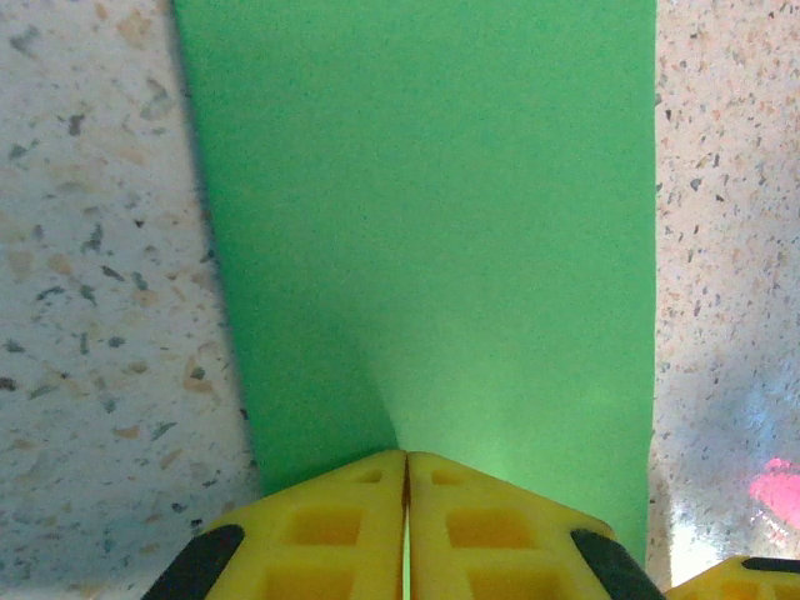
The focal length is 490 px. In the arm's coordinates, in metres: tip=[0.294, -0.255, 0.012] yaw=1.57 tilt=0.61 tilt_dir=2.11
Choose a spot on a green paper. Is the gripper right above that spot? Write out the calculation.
Green paper: pixel (431, 169)
Going straight down, the gripper lands at: (402, 474)
Gap right in the image ≈ 0.005 m
Gap up in the image ≈ 0.058 m
Image right, in the arm's axes = (cos(yaw), sin(yaw)) = (cos(1.57), sin(1.57)) = (0.001, 1.000)
Image up, in the arm's axes = (-sin(yaw), cos(yaw)) = (-1.000, 0.001)
Move = gap right * image right + gap up * image up = 0.005 * (0.001, 1.000) + 0.058 * (-1.000, 0.001) = (-0.058, 0.005) m
New position = tip + move = (0.294, -0.255) + (-0.058, 0.005) = (0.236, -0.250) m
Length of the move = sqrt((-0.058)^2 + 0.005^2) = 0.058 m
Lined up (within 0.02 m)? 0.058 >= 0.02, so no
